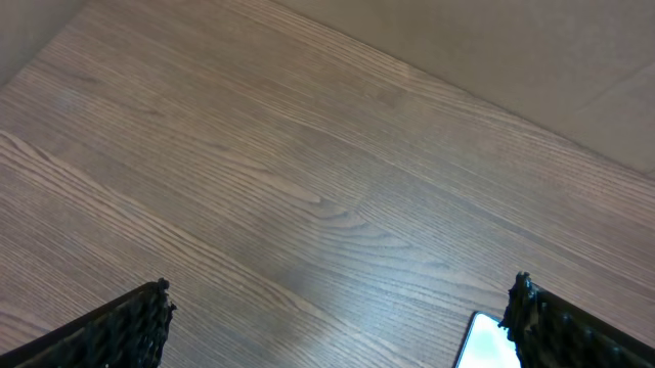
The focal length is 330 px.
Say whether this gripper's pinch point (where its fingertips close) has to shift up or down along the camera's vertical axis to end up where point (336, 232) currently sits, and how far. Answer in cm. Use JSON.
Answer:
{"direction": "down", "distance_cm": 2.8}

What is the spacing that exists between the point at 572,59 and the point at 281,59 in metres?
0.381

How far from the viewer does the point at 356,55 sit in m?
0.516

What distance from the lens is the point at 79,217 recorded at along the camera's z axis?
0.419m

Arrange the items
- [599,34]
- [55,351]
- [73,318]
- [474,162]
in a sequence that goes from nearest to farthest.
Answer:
[55,351] → [599,34] → [73,318] → [474,162]

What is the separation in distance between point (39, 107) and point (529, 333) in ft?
1.997

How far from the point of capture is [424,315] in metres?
0.407

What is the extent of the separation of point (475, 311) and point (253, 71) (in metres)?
0.450

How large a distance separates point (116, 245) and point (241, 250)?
6.09 inches

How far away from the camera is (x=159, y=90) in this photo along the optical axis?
0.479 meters

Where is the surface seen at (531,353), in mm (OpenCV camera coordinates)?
(49, 41, 79)

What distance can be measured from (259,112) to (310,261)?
0.726 ft

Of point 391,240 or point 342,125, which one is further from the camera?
point 342,125

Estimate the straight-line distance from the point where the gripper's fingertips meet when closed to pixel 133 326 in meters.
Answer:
0.049

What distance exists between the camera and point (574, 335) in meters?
0.067

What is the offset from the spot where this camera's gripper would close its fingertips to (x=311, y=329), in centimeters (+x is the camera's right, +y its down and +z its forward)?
(-1.9, 13.9, 30.0)

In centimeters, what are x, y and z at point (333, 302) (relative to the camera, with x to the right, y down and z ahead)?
(0.6, 14.3, 40.6)

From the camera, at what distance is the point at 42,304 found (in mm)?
387

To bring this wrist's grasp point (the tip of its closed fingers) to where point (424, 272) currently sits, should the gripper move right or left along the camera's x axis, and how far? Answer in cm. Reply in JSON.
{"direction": "right", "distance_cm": 12.3}

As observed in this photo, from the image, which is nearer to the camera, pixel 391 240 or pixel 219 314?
pixel 219 314

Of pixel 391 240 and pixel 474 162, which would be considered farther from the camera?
pixel 474 162

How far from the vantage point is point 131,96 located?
0.473 meters

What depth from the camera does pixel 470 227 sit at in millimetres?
444

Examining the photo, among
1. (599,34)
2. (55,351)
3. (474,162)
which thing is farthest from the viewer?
(474,162)

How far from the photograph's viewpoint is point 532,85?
0.445m

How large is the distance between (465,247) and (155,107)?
0.469 metres

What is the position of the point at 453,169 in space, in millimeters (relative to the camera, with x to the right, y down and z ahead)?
(177, -22, 469)
